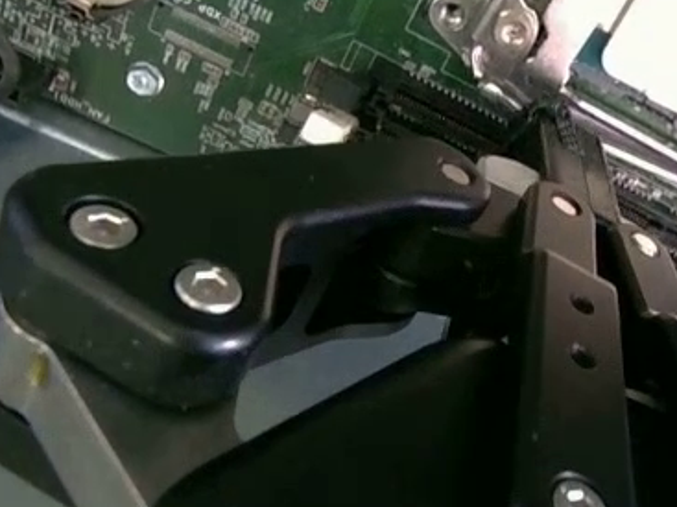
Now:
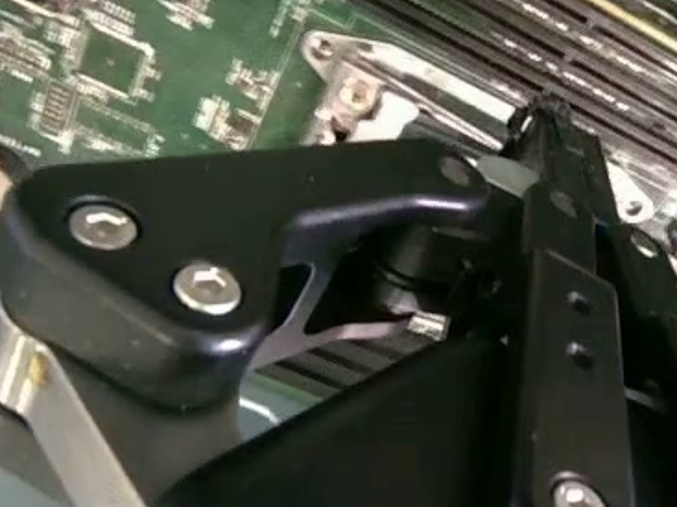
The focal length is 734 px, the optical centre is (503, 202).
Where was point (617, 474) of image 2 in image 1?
on the gripper
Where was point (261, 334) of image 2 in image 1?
on the gripper
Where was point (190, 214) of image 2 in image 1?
on the gripper
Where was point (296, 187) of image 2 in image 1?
on the gripper
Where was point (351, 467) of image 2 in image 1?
on the gripper
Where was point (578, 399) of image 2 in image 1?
on the gripper
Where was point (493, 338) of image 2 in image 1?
on the gripper
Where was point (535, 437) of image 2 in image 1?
on the gripper
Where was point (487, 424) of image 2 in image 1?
on the gripper
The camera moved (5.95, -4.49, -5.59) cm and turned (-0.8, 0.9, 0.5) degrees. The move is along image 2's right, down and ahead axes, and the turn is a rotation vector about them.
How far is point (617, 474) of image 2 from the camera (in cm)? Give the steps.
In image 1: it moves with the camera, so can't triangulate
Estimated depth ≈ 7.1 cm
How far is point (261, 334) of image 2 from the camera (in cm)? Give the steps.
In image 1: it moves with the camera, so can't triangulate
Estimated depth ≈ 7.4 cm
